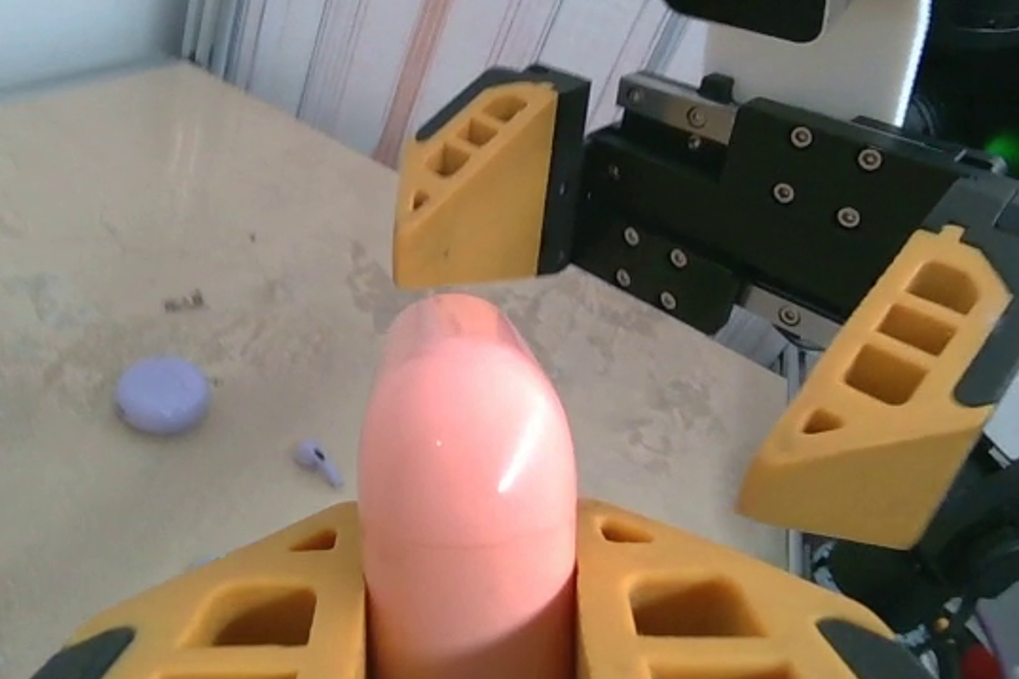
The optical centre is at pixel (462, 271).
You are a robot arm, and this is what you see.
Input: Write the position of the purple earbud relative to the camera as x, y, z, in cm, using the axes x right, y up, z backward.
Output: -8.4, -10.8, -42.3
